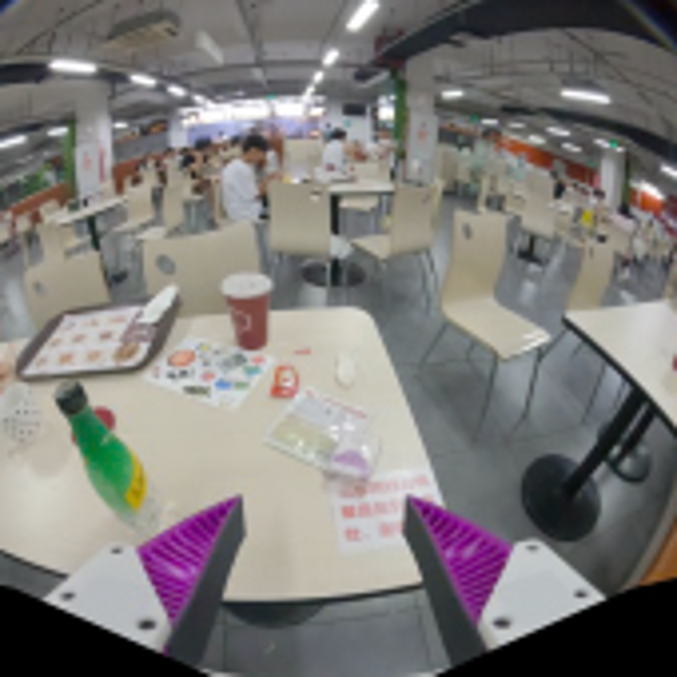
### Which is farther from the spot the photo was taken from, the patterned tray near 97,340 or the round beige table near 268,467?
The patterned tray.

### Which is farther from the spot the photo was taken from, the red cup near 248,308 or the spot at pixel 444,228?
The spot at pixel 444,228.

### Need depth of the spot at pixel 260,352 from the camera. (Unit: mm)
~640 millimeters.

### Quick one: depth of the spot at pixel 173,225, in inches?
~100.0 inches.

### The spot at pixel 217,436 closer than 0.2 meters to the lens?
Nope.

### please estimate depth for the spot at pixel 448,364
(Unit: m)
~1.880 meters.

